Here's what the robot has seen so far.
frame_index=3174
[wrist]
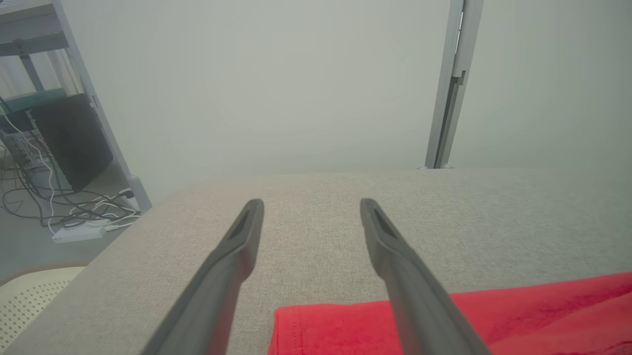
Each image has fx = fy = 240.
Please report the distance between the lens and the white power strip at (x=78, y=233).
Its depth is about 90.1 cm.
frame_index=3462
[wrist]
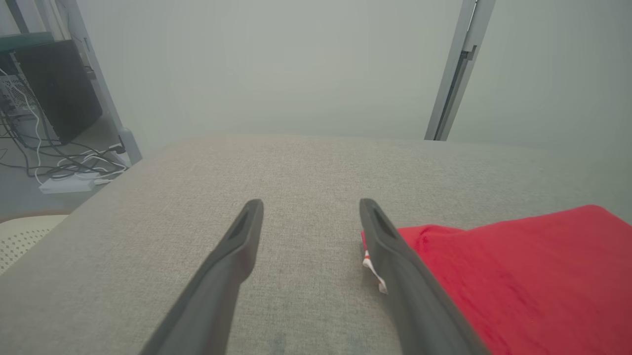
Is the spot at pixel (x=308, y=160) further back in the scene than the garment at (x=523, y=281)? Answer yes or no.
yes
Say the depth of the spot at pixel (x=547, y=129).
Around 66.5 cm.
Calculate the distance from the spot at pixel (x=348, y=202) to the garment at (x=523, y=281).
About 15.1 cm apart.
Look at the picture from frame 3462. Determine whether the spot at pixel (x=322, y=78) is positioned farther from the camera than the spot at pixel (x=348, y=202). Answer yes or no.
yes
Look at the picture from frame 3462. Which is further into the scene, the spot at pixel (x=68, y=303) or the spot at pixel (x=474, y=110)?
Probably the spot at pixel (x=474, y=110).
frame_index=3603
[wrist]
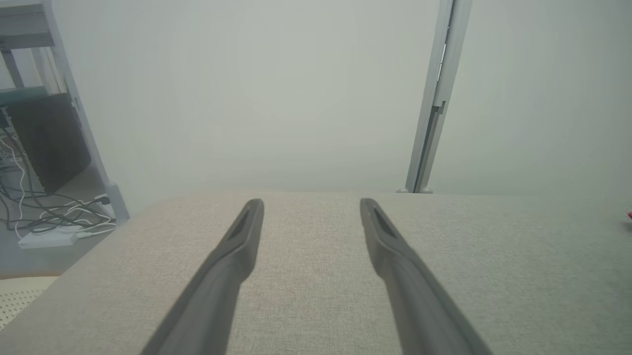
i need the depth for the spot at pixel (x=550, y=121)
Close to 64.5 cm.
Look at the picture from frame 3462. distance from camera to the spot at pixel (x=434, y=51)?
58.1 cm.
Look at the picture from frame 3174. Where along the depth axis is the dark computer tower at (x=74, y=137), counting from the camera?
I'd say 128.2 cm.
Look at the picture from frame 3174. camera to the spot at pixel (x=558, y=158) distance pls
It's roughly 67.9 cm from the lens.
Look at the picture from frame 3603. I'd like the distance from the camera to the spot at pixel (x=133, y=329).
Roughly 20.5 cm from the viewpoint.
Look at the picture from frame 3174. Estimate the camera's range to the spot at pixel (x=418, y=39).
Roughly 56.1 cm from the viewpoint.
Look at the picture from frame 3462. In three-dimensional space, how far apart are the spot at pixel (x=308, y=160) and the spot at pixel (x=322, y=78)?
Roughly 39.0 cm in a straight line.
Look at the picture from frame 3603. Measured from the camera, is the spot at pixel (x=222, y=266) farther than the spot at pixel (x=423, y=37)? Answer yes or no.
no
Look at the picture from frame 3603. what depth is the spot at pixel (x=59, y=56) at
Around 57.7 cm.
